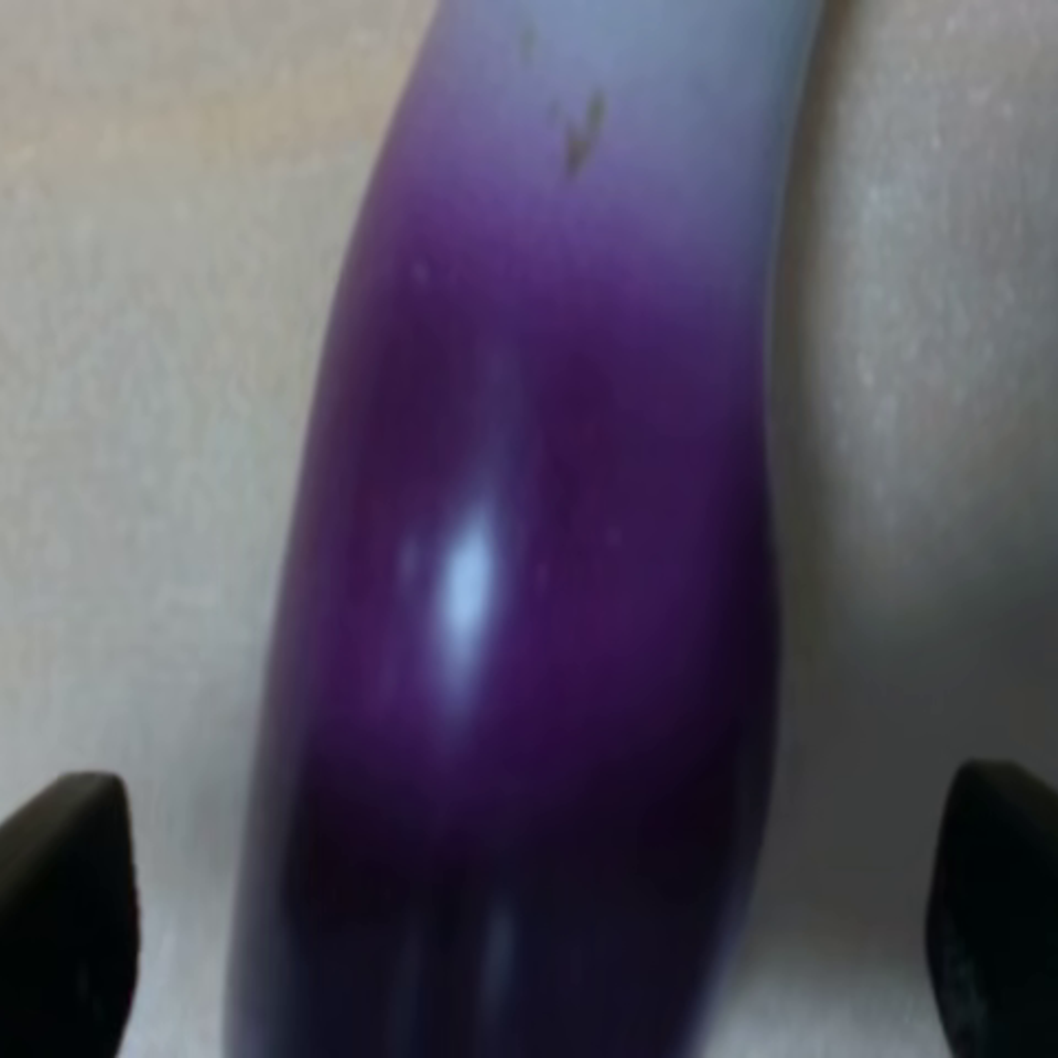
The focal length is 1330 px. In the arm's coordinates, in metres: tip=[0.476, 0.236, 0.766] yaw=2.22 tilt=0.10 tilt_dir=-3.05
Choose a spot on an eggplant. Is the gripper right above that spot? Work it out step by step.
Eggplant: pixel (536, 571)
Where the gripper would land: (529, 863)
Error right in the picture ≈ 0.000 m
Error up in the picture ≈ 0.031 m
Picture right, in the arm's axes = (cos(yaw), sin(yaw)) = (cos(2.22), sin(2.22)) = (-0.605, 0.797)
Picture up, in the arm's axes = (-sin(yaw), cos(yaw)) = (-0.797, -0.605)
Move = error right × picture right + error up × picture up = 0.000 × (-0.605, 0.797) + 0.031 × (-0.797, -0.605) = (-0.025, -0.019) m
Target = tip + move = (0.476, 0.236) + (-0.025, -0.019) = (0.451, 0.217) m
Length of the move = √((-0.025)² + (-0.019)²) = 0.031 m
Lined up (within 0.02 m)? 0.031 ≥ 0.02, so no
